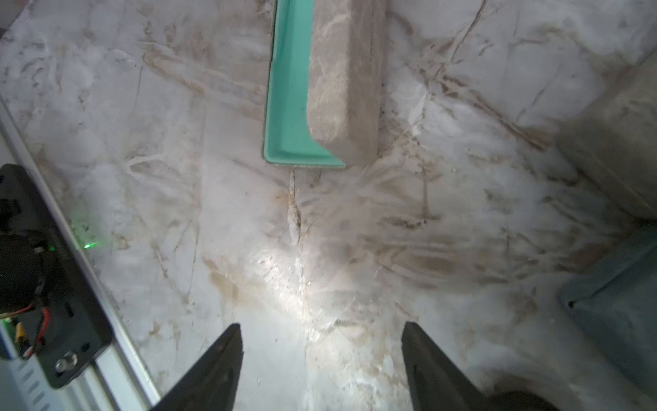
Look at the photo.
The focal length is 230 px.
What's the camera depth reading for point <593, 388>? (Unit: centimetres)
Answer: 13.6 cm.
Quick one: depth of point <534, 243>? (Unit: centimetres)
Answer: 14.6 cm.
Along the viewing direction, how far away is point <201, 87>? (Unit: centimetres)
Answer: 19.8 cm.
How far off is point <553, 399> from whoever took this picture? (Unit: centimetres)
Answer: 14.0 cm.
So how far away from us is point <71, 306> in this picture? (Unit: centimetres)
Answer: 19.9 cm.
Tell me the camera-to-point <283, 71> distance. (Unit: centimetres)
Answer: 17.9 cm.
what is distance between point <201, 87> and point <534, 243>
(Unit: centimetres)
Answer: 27.1 cm.
